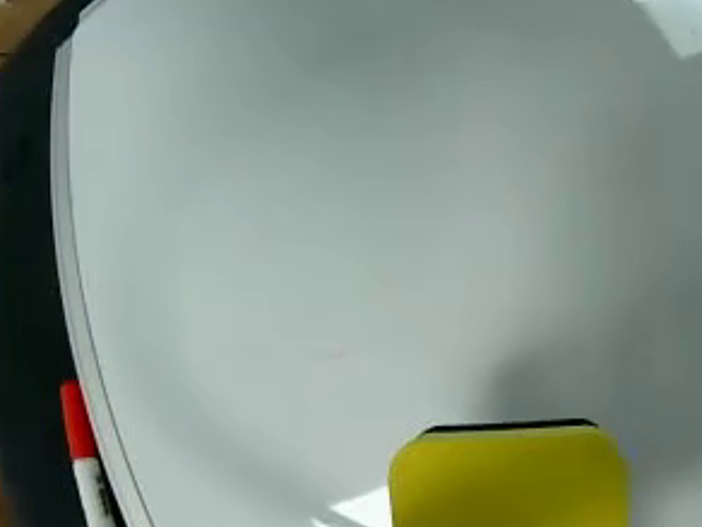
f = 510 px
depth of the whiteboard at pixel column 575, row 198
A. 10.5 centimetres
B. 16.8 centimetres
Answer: B.
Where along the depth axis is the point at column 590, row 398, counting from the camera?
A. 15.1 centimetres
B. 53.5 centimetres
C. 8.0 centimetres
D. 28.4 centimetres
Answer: A.
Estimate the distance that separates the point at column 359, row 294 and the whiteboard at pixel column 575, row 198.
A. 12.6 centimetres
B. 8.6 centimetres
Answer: B.
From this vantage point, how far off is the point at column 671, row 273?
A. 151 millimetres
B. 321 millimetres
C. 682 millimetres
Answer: A.
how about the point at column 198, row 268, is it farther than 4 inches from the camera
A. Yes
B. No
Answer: A.
